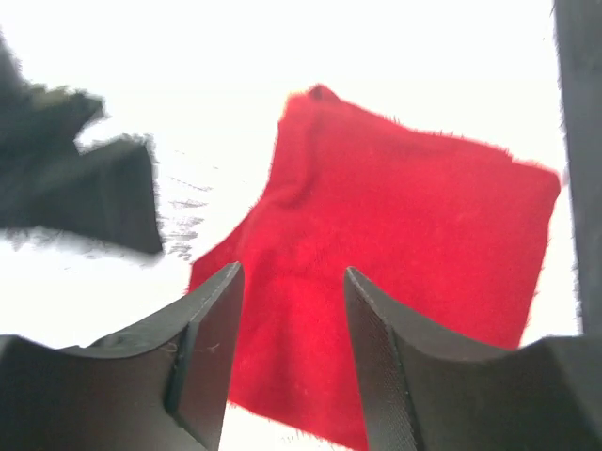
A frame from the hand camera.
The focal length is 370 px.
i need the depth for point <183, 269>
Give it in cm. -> The depth is 28.6 cm.
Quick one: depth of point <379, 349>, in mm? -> 85 mm from the camera.
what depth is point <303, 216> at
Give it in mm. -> Close to 267 mm.
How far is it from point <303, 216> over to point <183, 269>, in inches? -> Roughly 4.0 in.
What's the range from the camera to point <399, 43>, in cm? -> Roughly 31.9 cm from the viewpoint.
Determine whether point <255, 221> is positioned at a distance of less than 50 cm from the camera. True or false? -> True.
